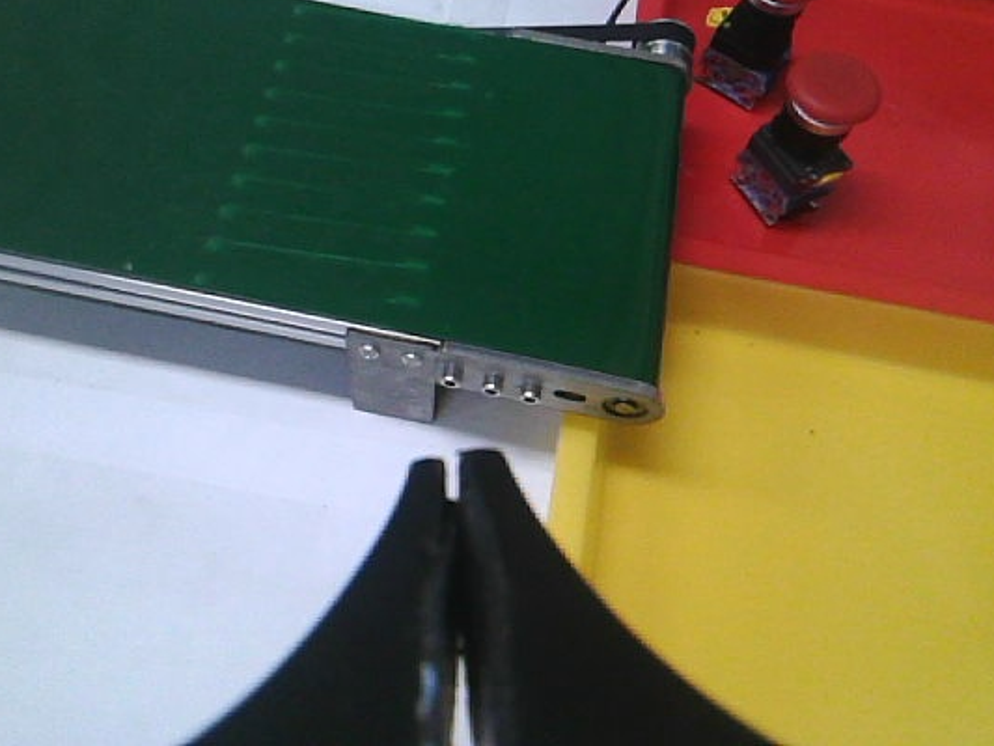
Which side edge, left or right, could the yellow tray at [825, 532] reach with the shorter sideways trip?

right

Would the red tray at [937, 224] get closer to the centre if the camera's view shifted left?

no

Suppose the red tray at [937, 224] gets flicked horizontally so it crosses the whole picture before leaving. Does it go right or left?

left

